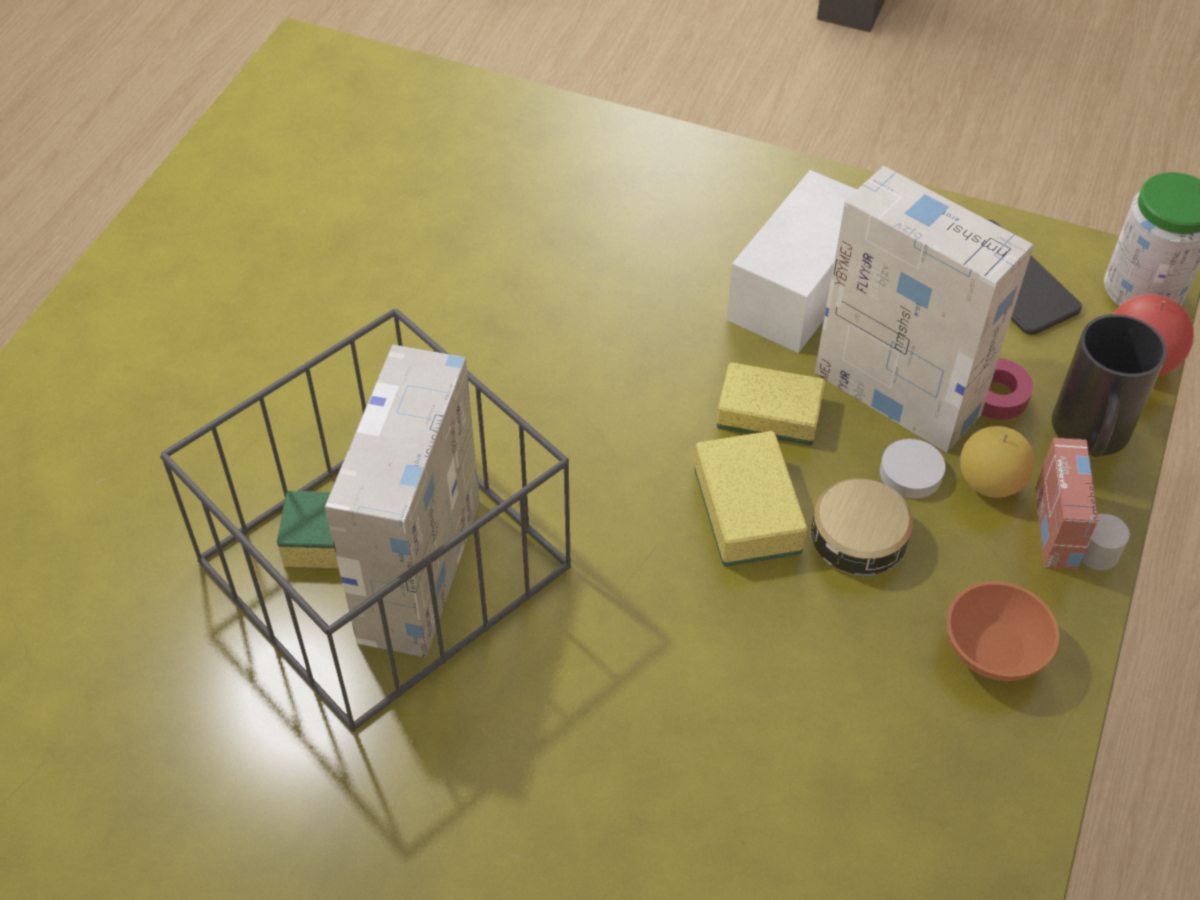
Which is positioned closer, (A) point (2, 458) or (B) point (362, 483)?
(B) point (362, 483)

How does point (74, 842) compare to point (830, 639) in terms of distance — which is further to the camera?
point (830, 639)

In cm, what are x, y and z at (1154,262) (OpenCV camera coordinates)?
(52.7, -17.8, 147.5)

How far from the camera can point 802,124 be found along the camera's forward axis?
108.36 inches

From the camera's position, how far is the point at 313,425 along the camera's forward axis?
144.6 centimetres

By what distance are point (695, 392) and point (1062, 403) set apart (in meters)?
0.34

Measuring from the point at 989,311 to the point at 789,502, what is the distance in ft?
0.77

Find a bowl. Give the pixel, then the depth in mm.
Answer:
(1002, 630), 1307 mm

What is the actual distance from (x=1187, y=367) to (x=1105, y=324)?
3.642ft

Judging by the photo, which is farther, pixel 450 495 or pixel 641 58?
pixel 641 58

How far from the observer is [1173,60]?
2.87 metres

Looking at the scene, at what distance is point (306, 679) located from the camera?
1273mm

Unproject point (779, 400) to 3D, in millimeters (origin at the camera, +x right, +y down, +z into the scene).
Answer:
(165, -46, 1427)

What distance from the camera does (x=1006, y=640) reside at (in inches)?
51.23

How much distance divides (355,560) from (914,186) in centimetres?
56.6

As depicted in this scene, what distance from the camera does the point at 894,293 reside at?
4.402 ft

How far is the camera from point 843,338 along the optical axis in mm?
1426

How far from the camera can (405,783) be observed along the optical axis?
1.22 m
